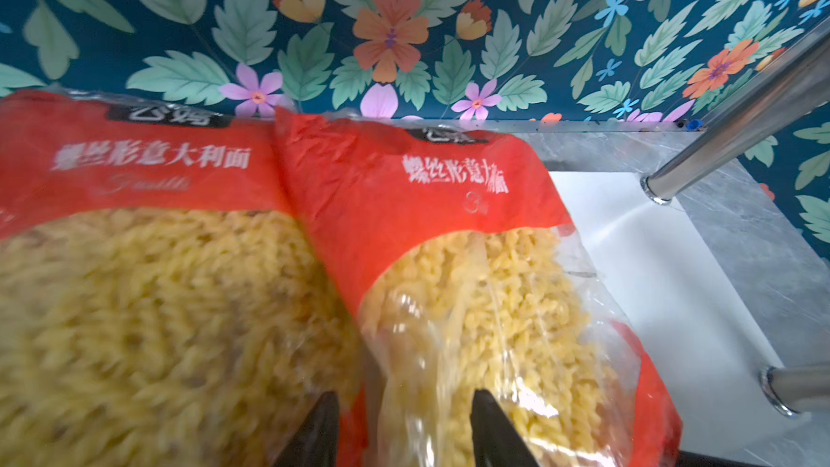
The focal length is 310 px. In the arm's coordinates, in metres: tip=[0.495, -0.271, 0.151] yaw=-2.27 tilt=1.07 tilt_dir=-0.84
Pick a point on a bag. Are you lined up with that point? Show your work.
Bag: at (170, 336)
Spot straight below the gripper: (398, 413)
Gap right in the picture ≈ -0.079 m
Gap up in the picture ≈ 0.022 m
Picture right, in the arm's axes = (cos(yaw), sin(yaw)) = (cos(-2.27), sin(-2.27)) = (-0.644, -0.765)
Picture up, in the arm's axes = (-sin(yaw), cos(yaw)) = (0.765, -0.644)
Move = gap right · picture right + gap up · picture up = -0.079 · (-0.644, -0.765) + 0.022 · (0.765, -0.644) = (0.068, 0.046) m
Goal = tip + move = (0.495, -0.271) + (0.068, 0.046) = (0.563, -0.225) m
Distance to move = √(0.068² + 0.046²) = 0.082 m
Lined up (within 0.02 m)? 0.082 ≥ 0.02, so no
